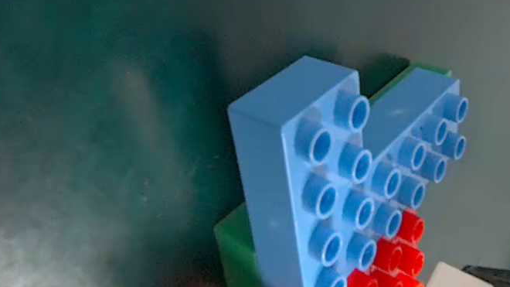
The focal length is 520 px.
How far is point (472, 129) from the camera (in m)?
0.332
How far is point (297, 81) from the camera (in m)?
0.140
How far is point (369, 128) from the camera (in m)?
0.171
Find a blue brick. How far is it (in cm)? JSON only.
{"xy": [297, 123], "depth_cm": 12.6}
